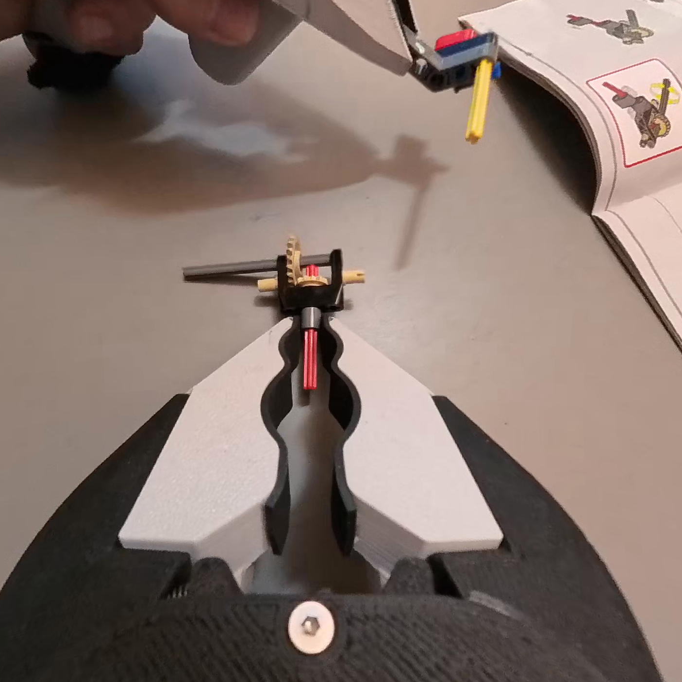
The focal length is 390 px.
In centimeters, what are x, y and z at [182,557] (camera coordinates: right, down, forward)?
(-2.5, 3.4, 5.8)

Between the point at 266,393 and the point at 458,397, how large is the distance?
88 mm

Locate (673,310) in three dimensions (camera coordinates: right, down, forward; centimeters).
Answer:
(13.6, -1.2, 17.4)

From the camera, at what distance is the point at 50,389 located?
136 mm

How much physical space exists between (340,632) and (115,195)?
0.18m

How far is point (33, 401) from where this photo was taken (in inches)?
5.27

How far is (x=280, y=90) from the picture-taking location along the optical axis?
0.19m

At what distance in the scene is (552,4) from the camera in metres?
0.22

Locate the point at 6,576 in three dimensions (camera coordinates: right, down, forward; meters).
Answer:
(-0.110, 0.077, 0.116)

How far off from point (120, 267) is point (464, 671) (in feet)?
0.54

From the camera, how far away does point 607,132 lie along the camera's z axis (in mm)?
176

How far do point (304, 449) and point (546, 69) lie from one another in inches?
7.75

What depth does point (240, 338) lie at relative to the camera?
0.496 ft

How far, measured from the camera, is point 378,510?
6.8cm

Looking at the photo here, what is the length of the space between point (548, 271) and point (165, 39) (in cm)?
21.3

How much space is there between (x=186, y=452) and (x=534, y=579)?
64 mm

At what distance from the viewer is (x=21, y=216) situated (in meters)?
0.15

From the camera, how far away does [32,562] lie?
55 millimetres
